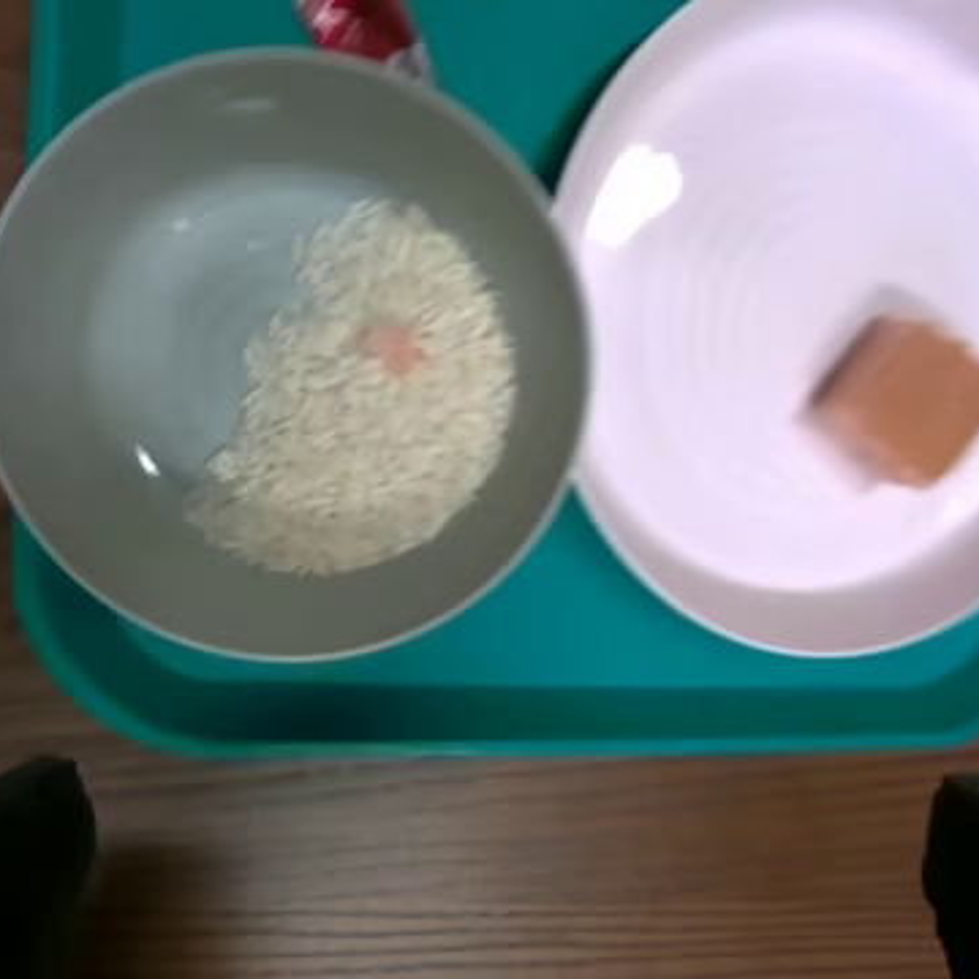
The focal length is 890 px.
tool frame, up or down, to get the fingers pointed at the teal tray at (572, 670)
down
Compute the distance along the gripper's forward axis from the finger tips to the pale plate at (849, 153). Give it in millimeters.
about 192 mm
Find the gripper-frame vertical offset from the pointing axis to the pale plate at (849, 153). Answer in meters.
up by 0.049 m
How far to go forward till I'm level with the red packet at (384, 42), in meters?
about 0.157 m
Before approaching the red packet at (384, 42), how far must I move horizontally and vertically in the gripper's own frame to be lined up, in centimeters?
left by 2.9 cm and up by 7.6 cm
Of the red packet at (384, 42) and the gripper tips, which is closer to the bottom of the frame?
the gripper tips
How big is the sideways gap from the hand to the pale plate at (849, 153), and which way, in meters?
right by 0.095 m
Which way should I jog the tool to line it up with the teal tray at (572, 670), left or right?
right
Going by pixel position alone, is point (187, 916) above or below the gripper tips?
below
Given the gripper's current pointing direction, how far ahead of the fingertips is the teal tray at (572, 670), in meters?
about 0.131 m
